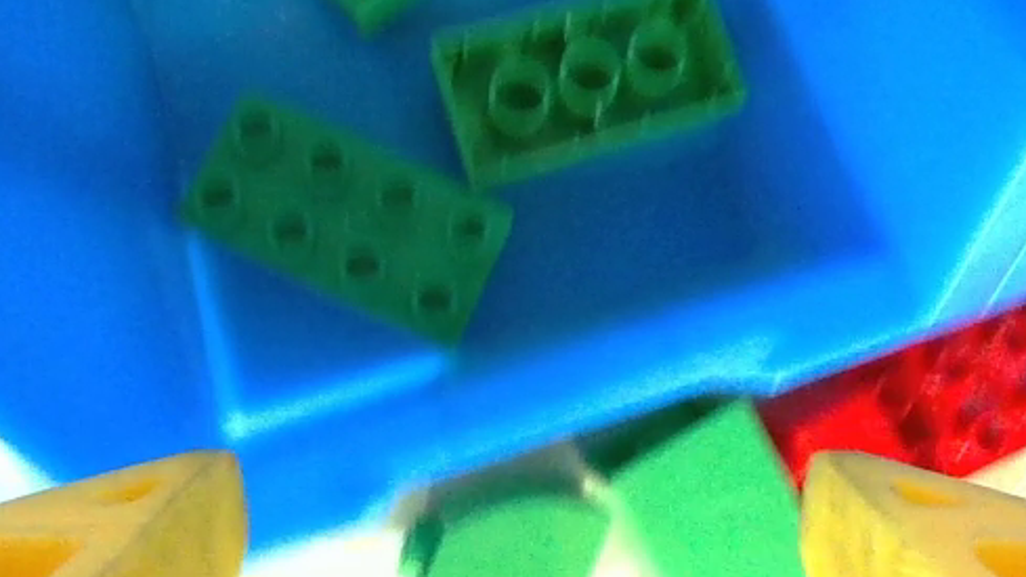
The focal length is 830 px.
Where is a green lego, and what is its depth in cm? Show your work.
Position in the image: (561, 84)
Edge pixels: (568, 2), (610, 149)
Apparent size = sqrt((610 - 568)^2 + (149 - 2)^2) = 153 px
Actual size ≈ 3.4 cm
Distance from the camera = focal length * actual size / apparent size = 830 * 3.4 / 153 = 18.4 cm
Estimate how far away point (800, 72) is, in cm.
16.2
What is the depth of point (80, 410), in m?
0.104
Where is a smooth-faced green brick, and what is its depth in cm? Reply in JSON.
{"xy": [500, 571], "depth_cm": 15.3}
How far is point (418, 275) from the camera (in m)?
0.168
